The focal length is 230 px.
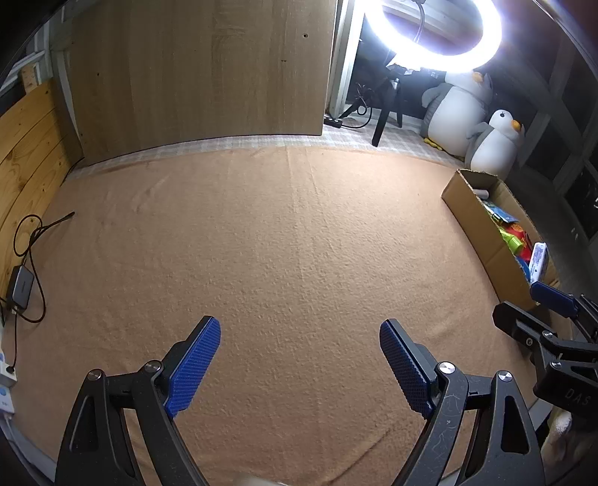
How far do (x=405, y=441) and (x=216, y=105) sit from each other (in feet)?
1.835

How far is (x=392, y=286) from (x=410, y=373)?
187 millimetres

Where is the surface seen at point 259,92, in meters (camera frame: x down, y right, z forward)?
(-0.294, -0.073, 0.339)

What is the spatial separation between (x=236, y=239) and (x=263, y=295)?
7.9 centimetres

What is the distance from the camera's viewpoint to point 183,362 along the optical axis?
0.239 ft

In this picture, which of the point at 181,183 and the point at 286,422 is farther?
the point at 181,183

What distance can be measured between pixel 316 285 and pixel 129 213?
0.289m

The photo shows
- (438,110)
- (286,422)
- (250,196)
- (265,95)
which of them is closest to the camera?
(286,422)

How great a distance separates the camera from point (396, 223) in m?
0.303

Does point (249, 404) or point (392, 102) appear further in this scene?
point (392, 102)

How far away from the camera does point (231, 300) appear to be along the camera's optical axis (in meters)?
0.224

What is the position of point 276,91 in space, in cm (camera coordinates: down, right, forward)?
(-29.9, -4.3, 34.1)

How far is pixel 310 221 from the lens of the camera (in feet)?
0.946

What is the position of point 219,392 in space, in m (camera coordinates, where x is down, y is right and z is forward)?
(0.124, -0.073, 0.173)

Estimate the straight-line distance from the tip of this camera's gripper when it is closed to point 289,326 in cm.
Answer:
9.2

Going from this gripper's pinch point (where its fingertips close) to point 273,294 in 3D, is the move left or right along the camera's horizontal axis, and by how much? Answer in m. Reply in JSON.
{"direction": "left", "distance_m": 0.027}

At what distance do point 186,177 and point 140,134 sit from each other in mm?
191

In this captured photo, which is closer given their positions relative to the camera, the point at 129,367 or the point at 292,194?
the point at 129,367

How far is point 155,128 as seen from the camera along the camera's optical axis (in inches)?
13.33

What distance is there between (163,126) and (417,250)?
1.622ft

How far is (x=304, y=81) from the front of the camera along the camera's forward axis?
13.09 inches

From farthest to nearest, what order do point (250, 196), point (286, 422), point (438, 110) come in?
1. point (438, 110)
2. point (250, 196)
3. point (286, 422)

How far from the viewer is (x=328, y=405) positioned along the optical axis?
0.177 metres

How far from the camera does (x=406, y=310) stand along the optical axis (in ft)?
0.767

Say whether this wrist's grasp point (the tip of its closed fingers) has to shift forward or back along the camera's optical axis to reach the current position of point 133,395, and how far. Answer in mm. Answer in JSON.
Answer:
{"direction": "back", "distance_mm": 80}

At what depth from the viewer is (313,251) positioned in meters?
0.264

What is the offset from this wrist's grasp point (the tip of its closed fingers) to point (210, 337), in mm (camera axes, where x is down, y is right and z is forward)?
(4, -43, -31)
